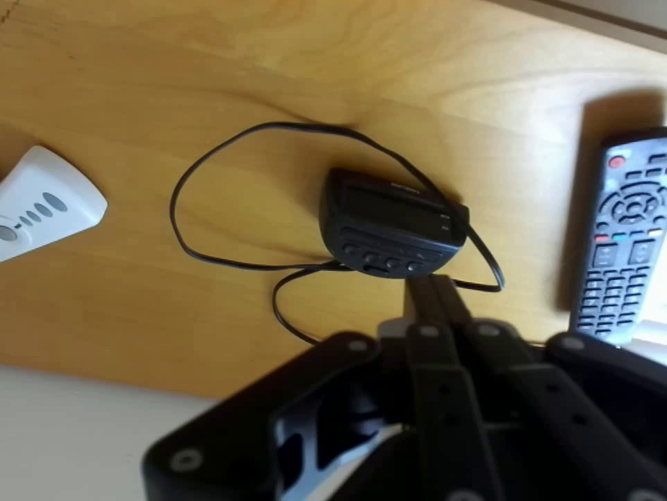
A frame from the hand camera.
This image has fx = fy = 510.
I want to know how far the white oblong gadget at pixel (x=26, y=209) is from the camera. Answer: roughly 33.1 cm
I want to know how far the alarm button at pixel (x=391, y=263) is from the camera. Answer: roughly 33.9 cm
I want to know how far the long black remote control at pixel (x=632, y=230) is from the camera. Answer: roughly 32.8 cm
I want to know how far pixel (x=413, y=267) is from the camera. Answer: roughly 34.0 cm
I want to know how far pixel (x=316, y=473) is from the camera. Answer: roughly 10.9 cm
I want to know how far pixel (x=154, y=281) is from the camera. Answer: roughly 43.0 cm
